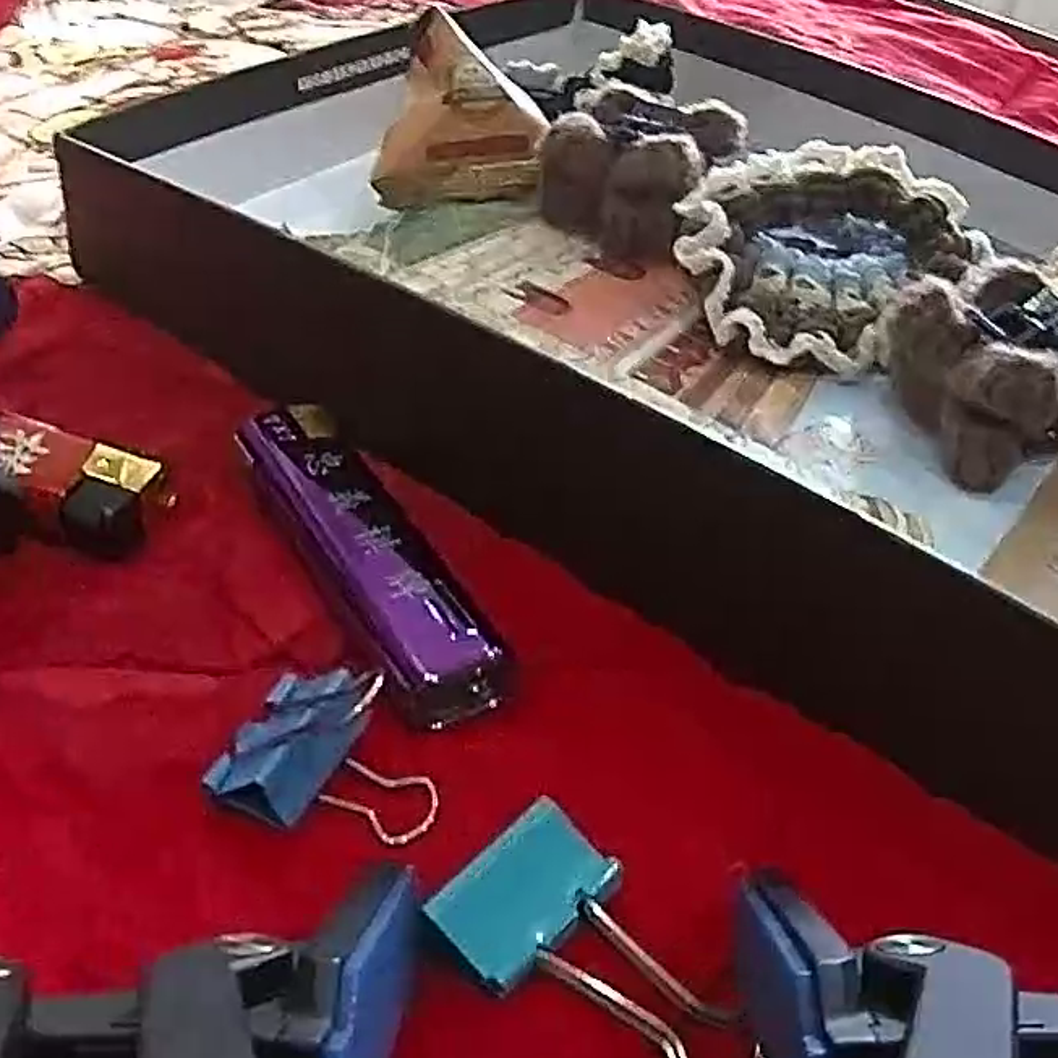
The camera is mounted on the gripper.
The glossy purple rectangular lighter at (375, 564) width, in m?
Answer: 0.020
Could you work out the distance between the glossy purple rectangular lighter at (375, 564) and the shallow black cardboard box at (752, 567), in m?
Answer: 0.065
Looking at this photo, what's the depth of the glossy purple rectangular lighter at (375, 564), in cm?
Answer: 20.9
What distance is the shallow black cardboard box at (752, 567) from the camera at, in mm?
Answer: 194
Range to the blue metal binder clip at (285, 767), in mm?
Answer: 176
